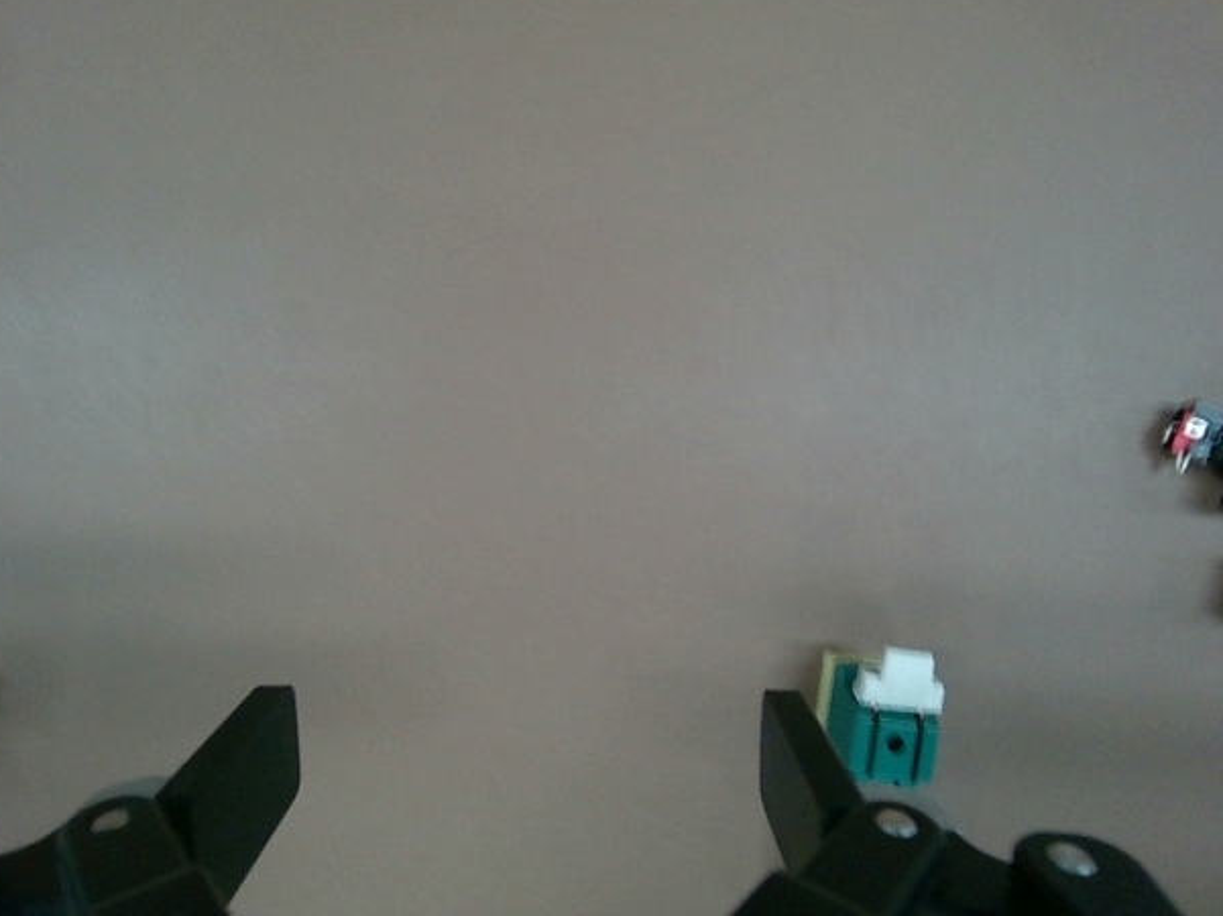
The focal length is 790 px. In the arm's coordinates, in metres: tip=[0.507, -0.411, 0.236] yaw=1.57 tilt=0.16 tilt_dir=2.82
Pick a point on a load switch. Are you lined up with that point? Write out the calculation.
Load switch: pixel (884, 721)
Going straight down, the gripper lands at: (535, 587)
Error right in the picture ~ 0.162 m
Error up in the picture ~ -0.060 m
Picture right, in the arm's axes = (cos(yaw), sin(yaw)) = (cos(1.57), sin(1.57)) = (0.001, 1.000)
Picture up, in the arm's axes = (-sin(yaw), cos(yaw)) = (-1.000, 0.001)
Move = error right * picture right + error up * picture up = 0.162 * (0.001, 1.000) + (-0.060) * (-1.000, 0.001) = (0.060, 0.162) m
Goal = tip + move = (0.507, -0.411) + (0.060, 0.162) = (0.567, -0.249) m
Distance to move = sqrt(0.060**2 + 0.162**2) = 0.173 m
Lined up (within 0.02 m)? 0.173 >= 0.02, so no
